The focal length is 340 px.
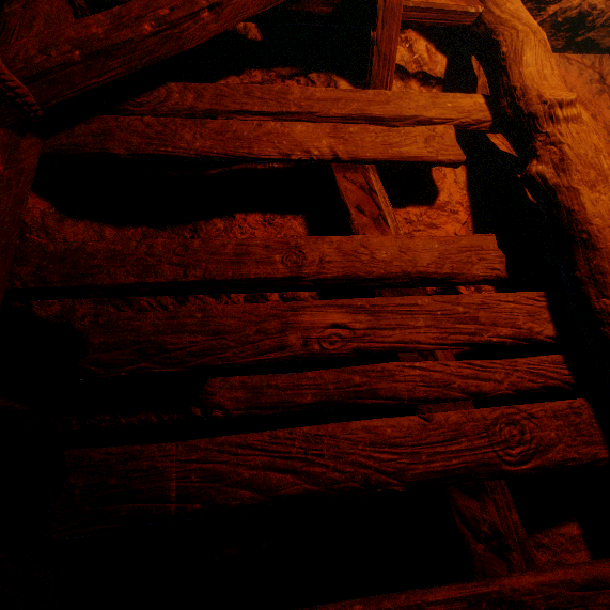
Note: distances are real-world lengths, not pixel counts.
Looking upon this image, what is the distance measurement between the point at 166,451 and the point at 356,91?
6.59 feet

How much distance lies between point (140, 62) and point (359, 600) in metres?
2.28

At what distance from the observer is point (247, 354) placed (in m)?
1.35

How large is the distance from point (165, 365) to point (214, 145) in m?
1.08

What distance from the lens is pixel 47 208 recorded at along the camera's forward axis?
5.70 feet

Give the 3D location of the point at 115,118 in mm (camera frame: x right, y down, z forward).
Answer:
(-925, -920, 1672)

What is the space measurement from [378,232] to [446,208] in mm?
600

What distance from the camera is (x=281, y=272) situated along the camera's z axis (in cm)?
146

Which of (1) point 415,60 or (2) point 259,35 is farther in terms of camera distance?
(2) point 259,35

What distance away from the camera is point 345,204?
1732 millimetres

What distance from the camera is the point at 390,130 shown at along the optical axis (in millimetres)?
1814

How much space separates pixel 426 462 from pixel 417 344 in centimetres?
44

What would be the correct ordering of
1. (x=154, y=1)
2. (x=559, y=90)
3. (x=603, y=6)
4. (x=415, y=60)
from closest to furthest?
(x=154, y=1)
(x=559, y=90)
(x=415, y=60)
(x=603, y=6)

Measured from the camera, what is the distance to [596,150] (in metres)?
1.50

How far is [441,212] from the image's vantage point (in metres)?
1.98

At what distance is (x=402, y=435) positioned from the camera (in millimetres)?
1290

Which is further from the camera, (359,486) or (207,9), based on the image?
(207,9)

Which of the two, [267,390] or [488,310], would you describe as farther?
[488,310]

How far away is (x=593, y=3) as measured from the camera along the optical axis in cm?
259

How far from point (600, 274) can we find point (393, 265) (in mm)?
830

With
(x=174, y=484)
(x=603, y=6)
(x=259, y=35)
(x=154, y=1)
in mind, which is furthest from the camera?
(x=603, y=6)

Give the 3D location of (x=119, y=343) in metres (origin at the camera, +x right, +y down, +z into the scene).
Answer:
(-0.70, 0.14, 1.32)

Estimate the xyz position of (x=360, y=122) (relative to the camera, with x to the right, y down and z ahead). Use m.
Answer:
(0.31, -1.02, 1.86)
